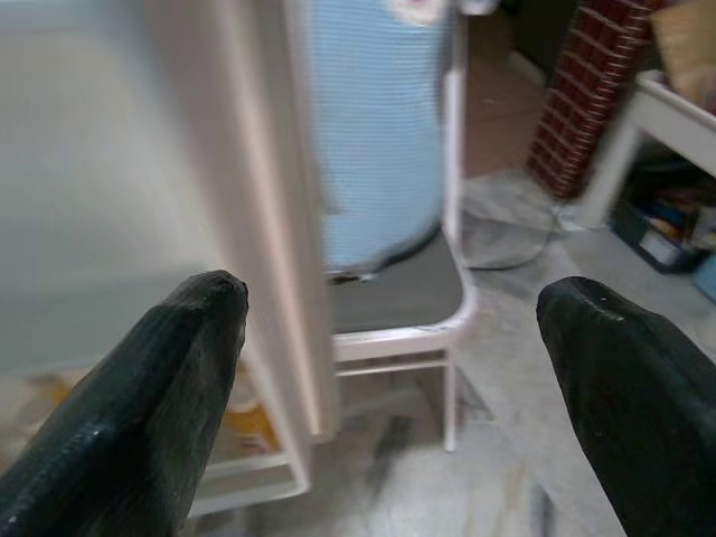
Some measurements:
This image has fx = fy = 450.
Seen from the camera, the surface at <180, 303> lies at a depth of 8 cm.
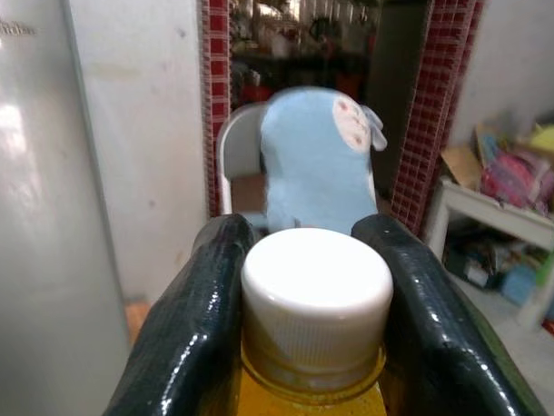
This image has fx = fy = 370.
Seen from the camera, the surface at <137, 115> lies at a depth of 92 cm.
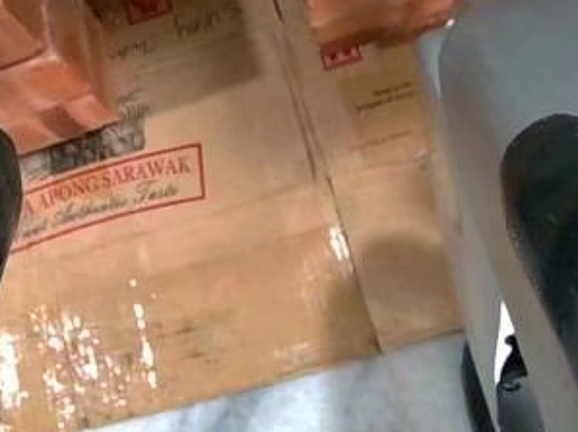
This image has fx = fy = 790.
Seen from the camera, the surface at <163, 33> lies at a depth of 62 cm.
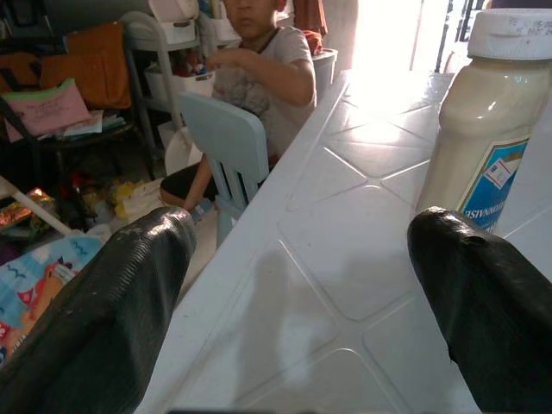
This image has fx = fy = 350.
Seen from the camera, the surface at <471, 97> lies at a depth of 18 cm.
